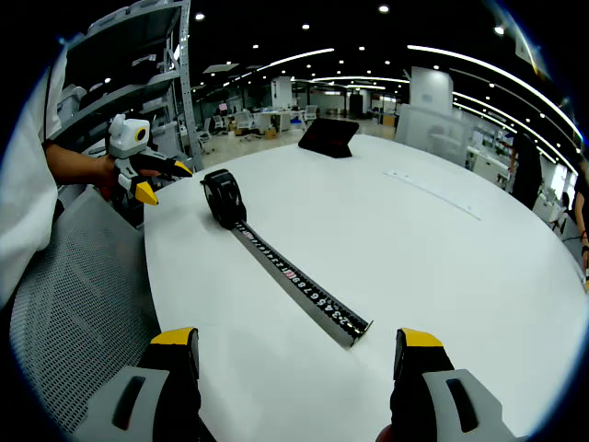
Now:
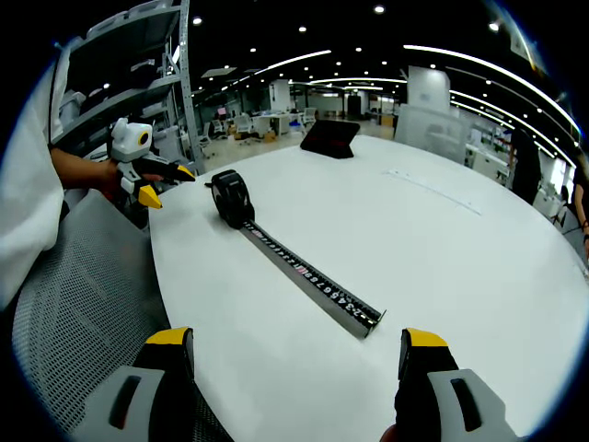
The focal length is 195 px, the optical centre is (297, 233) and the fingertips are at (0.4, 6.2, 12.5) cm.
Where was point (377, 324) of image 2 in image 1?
[364, 334]
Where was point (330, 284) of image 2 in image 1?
[318, 290]
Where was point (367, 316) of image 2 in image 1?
[354, 325]
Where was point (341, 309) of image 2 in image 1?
[328, 317]
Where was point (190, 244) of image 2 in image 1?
[183, 243]
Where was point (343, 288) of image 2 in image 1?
[331, 295]
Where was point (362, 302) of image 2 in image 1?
[349, 310]
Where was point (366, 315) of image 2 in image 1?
[353, 324]
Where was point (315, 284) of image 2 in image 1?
[302, 289]
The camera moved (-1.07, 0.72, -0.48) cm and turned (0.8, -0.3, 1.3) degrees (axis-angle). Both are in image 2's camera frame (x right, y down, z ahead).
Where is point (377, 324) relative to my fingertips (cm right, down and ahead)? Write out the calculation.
In image 1: (364, 334)
Lens distortion: significant, but it mostly cancels in the depth
Without the rotation = (364, 334) rotated by (-0.8, 0.3, -1.3) degrees = (368, 336)
Disparity in y = 336 − 324 = 12 px
Pixels from centre = 336 − 233 = 103 px
Depth = (focal length × move down − pixels from centre × move ahead) / disparity = (195 × 0.72 − 103 × (-0.48)) / 12 = (140.4 − (-49.44)) / 12 = 189.84 / 12 = 15.8 cm
Right of the camera ≈ 7.5 cm
Down from the camera ≈ 8.6 cm
Offset = (right, down, depth) − fingertips = (7.5, 8.6, 15.8) − (0.4, 6.2, 12.5) = (7.1, 2.4, 3.3) cm
Between the fingers? no
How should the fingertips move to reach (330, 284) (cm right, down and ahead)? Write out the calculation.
In image 1: (318, 290)
Lens distortion: small
Without the rotation = (318, 290) rotated by (-0.8, 0.3, -1.3) degrees = (320, 292)
Disparity in x = 320 − 330 = -10 px
Pixels from centre = 320 − 297 = 23 px
Depth = (focal length × move right − pixels from centre × move ahead) / disparity = (195 × (-1.07) − 23 × (-0.48)) / (-10) = (-208.65 − (-11.04)) / (-10) = -197.61 / (-10) = 19.8 cm
Right of the camera ≈ 3.5 cm
Down from the camera ≈ 5.3 cm
Offset = (right, down, depth) − fingertips = (3.5, 5.3, 19.8) − (0.4, 6.2, 12.5) = (3.1, -0.9, 7.3) cm
Between the fingers? no
